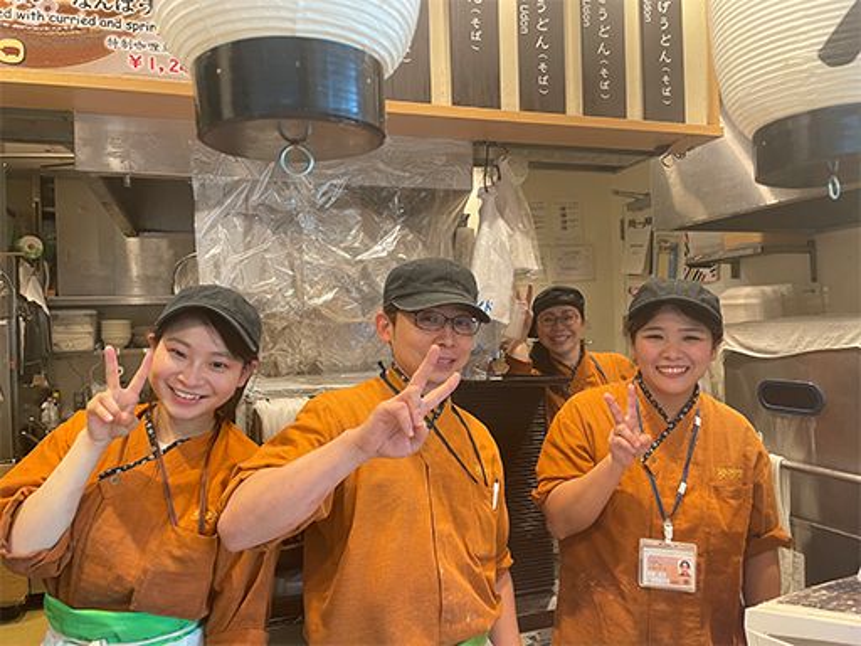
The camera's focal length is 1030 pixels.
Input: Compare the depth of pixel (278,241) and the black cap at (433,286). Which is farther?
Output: pixel (278,241)
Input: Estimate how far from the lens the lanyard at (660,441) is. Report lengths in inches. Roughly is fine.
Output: 77 inches
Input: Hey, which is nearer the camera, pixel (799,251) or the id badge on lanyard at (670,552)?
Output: the id badge on lanyard at (670,552)
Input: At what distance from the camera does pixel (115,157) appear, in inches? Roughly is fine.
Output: 81 inches
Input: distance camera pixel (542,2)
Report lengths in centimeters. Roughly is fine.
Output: 215 centimeters
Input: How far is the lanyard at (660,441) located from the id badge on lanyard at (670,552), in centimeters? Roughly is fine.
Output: 21 centimeters
